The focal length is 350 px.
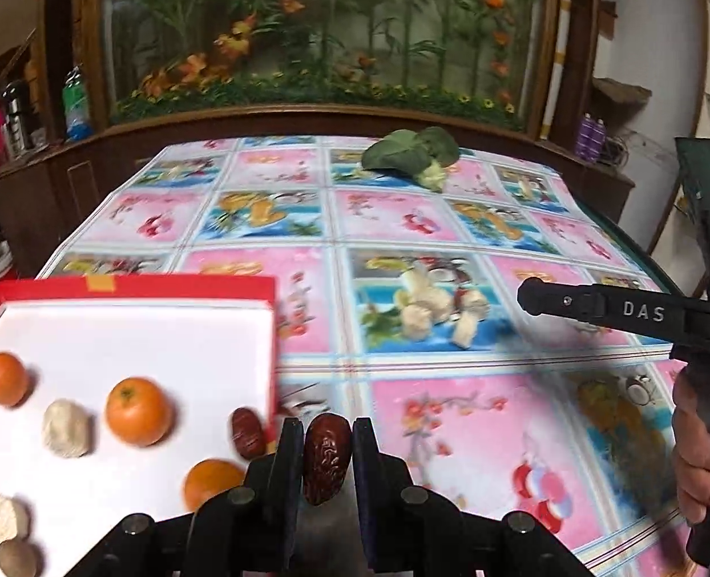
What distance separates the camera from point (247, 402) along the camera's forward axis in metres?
0.171

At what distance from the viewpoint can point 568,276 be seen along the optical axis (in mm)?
330

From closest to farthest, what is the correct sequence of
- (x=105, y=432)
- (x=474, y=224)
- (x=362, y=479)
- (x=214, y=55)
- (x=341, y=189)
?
(x=362, y=479) < (x=105, y=432) < (x=474, y=224) < (x=341, y=189) < (x=214, y=55)

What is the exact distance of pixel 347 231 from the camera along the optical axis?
1.114 ft

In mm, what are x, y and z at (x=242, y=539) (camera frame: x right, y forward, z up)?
(-24, 59, -53)

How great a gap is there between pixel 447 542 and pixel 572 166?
61.94 inches

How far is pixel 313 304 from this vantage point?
0.248 meters

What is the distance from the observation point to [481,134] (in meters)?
1.211

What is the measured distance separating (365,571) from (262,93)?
136.0cm

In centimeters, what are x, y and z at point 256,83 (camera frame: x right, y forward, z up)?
(-33.9, 110.6, 76.9)

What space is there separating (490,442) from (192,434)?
158 millimetres

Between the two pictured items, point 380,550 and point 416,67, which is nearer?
point 380,550

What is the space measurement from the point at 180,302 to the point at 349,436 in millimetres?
168

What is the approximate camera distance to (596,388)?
0.685 ft

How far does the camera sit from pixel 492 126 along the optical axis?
1.242m

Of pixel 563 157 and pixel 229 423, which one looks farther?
pixel 563 157

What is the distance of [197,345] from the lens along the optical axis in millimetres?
198

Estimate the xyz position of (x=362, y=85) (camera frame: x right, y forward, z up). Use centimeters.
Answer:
(4.0, 116.2, 76.1)

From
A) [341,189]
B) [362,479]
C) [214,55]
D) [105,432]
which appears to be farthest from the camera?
[214,55]

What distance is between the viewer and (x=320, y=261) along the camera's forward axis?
29.1cm

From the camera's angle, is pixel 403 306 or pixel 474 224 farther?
pixel 474 224

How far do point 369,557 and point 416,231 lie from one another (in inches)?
12.67

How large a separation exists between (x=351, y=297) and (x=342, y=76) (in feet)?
3.910
